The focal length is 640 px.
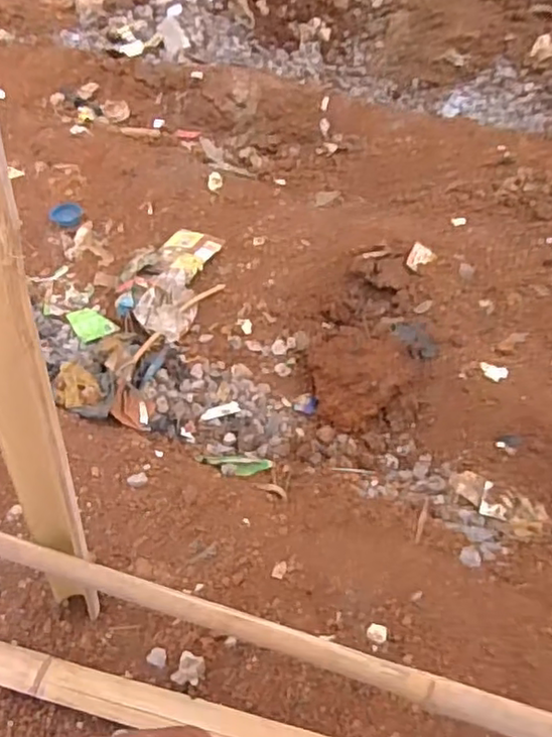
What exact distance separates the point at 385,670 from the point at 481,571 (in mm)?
379

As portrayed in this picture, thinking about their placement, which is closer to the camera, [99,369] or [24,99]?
[99,369]

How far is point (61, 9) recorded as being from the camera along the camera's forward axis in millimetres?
2096

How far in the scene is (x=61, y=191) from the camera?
4.838ft

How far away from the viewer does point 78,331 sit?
1163 mm

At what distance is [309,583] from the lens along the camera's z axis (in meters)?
0.809

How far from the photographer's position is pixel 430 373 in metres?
1.167

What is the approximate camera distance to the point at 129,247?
1.352m

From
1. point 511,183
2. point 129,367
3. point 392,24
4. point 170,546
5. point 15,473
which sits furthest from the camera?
point 392,24

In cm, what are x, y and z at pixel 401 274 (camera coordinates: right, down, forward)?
(22.7, -16.9, 133.4)

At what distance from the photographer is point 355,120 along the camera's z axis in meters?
1.666

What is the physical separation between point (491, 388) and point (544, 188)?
1.951 ft

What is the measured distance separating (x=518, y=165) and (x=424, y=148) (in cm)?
20.2

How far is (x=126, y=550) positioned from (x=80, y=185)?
3.205 ft

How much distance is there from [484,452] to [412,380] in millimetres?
161

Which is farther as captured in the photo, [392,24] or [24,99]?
[392,24]

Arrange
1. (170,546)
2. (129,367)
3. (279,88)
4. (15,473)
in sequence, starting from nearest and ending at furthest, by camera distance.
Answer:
(15,473), (170,546), (129,367), (279,88)

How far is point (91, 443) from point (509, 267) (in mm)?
879

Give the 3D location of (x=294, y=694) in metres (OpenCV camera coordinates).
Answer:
(0.020, 0.373, 0.709)

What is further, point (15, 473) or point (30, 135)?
point (30, 135)

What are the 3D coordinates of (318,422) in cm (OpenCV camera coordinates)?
(6.4, 9.9, 111.5)

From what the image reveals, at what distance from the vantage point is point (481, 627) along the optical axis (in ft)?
2.690

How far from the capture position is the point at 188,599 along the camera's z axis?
60.2 cm
